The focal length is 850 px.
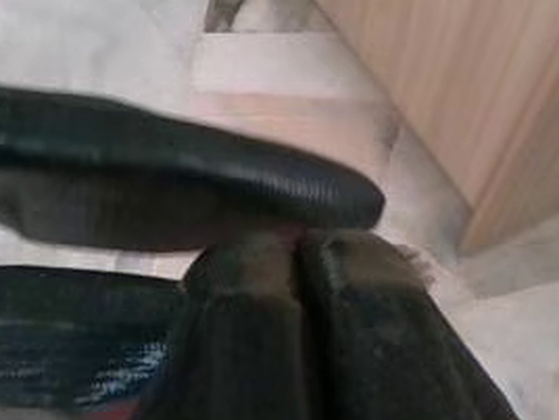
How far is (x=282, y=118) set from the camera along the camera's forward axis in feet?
3.63

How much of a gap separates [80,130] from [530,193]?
2.858ft

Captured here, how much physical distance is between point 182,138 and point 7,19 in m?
1.14

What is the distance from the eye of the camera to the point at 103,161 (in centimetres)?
12.7

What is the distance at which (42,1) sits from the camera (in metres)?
1.20

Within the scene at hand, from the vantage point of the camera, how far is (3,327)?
0.328ft

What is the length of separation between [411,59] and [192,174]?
0.84 m

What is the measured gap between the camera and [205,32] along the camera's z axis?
117.4 cm

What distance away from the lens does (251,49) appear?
116.3cm

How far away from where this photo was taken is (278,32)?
1.18 meters

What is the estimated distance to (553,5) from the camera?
0.69m

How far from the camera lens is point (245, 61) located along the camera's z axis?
3.779ft

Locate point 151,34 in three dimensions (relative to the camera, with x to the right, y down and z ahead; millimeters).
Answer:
(-180, -245, 1170)

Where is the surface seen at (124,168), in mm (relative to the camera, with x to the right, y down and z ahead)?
(-24, -6, 128)

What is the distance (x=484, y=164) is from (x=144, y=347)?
827mm

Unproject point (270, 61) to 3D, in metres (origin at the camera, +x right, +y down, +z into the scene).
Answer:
(-0.014, -0.203, 1.154)
